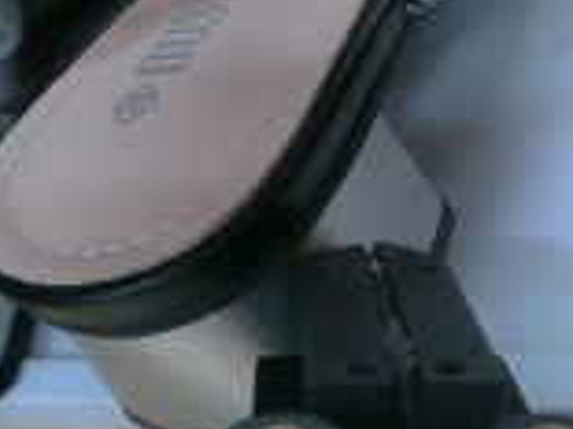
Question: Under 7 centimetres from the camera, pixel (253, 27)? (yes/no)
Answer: No

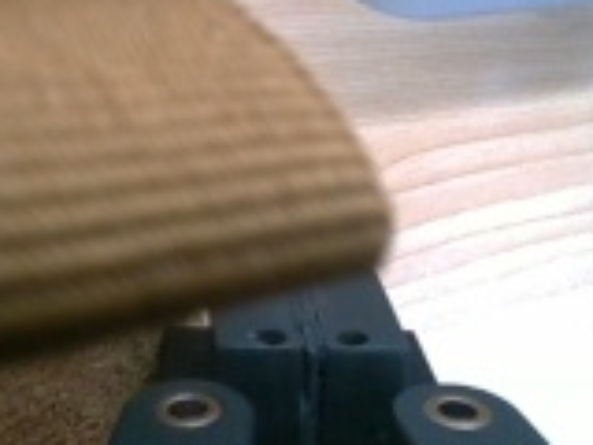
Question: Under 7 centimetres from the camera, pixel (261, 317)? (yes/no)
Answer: No

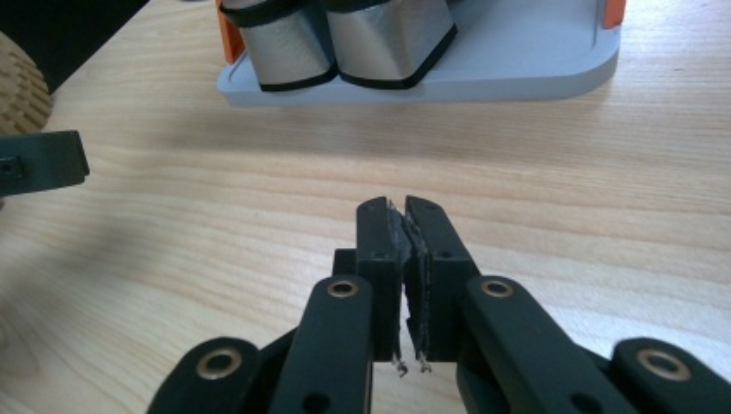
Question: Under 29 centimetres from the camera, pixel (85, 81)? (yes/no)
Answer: No

